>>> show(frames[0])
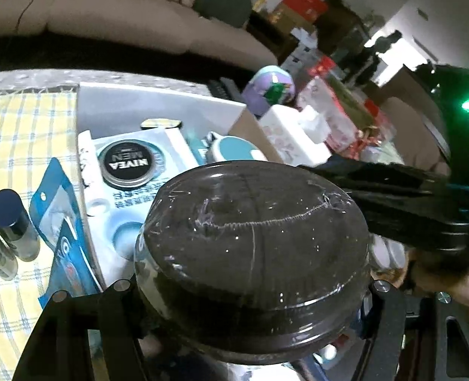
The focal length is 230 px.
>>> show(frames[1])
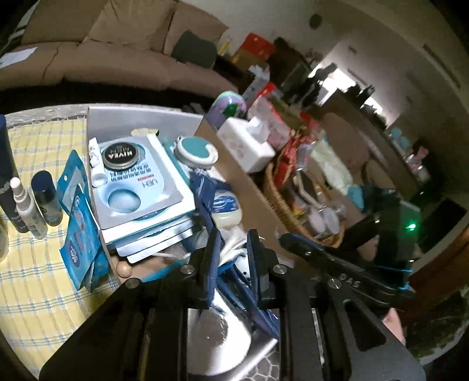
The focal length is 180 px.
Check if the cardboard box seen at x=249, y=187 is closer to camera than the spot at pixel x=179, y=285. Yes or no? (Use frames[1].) No
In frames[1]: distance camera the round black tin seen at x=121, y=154 About 9.0 inches
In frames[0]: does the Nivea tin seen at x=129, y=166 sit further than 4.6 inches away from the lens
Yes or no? Yes
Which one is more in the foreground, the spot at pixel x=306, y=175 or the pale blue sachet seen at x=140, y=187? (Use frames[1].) The pale blue sachet seen at x=140, y=187
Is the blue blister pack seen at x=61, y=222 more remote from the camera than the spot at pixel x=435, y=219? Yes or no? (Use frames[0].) Yes
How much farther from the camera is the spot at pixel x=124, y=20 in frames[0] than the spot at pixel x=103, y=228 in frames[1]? 17.3 inches
